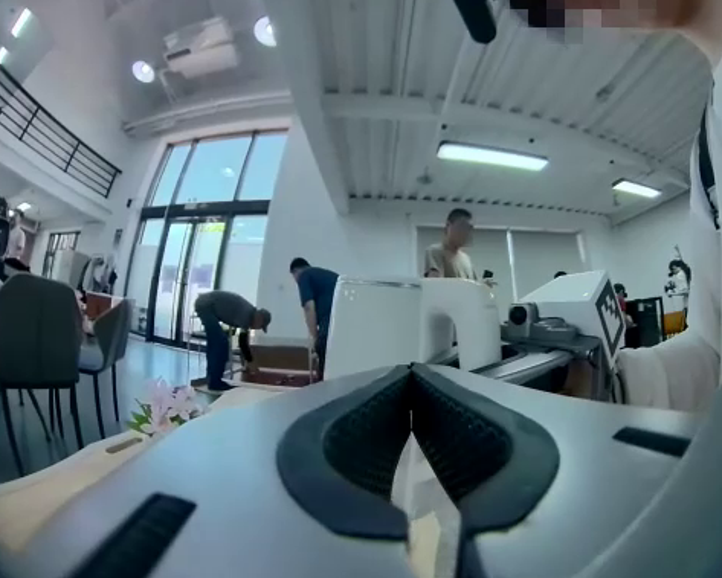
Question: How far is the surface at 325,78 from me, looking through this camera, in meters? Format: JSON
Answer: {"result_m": 1.46}

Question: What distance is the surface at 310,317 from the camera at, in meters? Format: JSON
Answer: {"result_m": 1.93}

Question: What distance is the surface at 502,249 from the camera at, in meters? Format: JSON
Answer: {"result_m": 3.55}

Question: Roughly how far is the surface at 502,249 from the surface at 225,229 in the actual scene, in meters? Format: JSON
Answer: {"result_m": 4.79}

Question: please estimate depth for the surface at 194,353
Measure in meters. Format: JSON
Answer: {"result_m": 3.24}

